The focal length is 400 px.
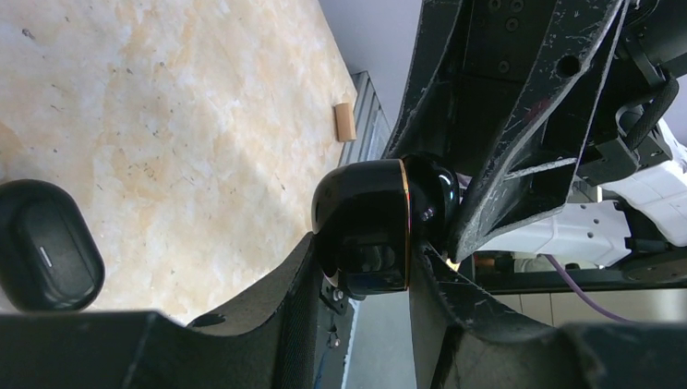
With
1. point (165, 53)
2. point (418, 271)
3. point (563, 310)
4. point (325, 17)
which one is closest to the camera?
point (418, 271)

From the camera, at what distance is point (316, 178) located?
0.480 metres

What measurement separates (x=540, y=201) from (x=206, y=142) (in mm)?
247

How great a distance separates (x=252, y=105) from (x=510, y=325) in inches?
13.78

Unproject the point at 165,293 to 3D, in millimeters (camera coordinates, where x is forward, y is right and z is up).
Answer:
(267, -116, -64)

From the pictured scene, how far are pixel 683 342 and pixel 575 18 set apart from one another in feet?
0.462

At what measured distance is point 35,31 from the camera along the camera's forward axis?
8.36 inches

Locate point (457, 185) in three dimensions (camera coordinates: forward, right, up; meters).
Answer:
(0.138, 0.040, 0.003)

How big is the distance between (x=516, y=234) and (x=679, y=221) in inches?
5.84

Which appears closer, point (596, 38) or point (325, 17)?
point (596, 38)

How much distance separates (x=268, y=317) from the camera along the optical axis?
0.075 meters

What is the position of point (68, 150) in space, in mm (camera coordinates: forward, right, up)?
(221, -147, 24)

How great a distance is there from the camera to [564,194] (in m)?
0.171

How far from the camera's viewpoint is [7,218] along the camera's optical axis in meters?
0.175

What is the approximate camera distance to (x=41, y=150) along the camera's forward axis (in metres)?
0.208

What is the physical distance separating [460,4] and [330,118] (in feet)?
1.259

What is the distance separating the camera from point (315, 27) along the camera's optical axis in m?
0.532

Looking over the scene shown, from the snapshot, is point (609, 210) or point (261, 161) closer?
point (261, 161)

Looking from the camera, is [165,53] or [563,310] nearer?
[165,53]

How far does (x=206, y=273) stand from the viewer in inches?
11.83

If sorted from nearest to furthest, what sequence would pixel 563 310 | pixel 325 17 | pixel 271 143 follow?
pixel 271 143
pixel 325 17
pixel 563 310

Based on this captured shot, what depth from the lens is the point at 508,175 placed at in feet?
0.482

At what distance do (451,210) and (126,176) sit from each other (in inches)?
8.15
